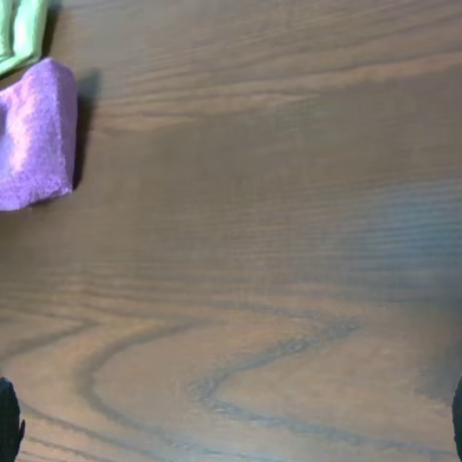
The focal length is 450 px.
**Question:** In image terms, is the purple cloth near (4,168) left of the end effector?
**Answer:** Yep.

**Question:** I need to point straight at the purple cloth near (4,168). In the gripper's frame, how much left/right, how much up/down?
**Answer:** 207 mm left / 34 mm down.

